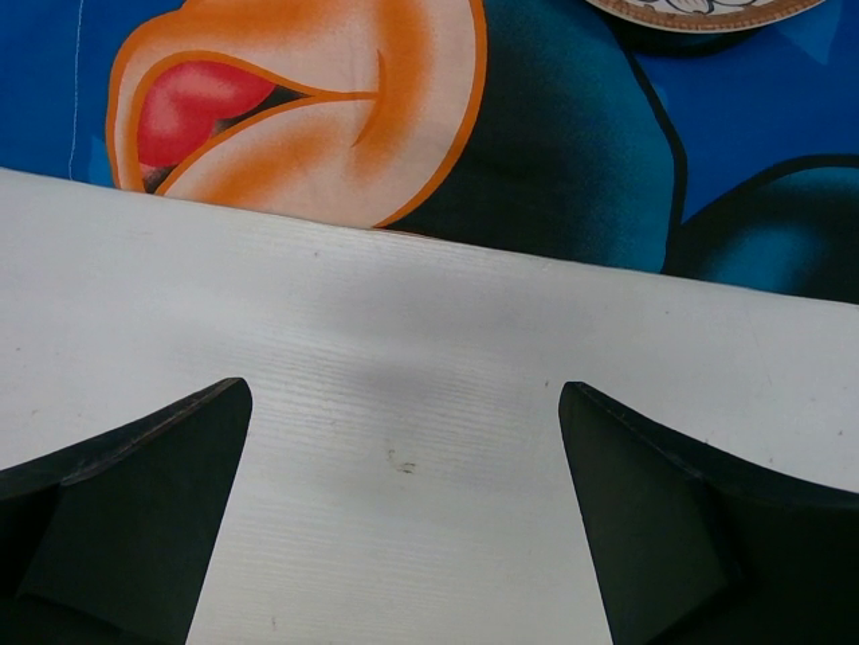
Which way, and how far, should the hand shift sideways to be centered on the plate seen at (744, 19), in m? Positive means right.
0.15
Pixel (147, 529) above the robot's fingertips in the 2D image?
no
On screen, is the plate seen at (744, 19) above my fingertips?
yes
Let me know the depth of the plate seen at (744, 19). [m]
0.23
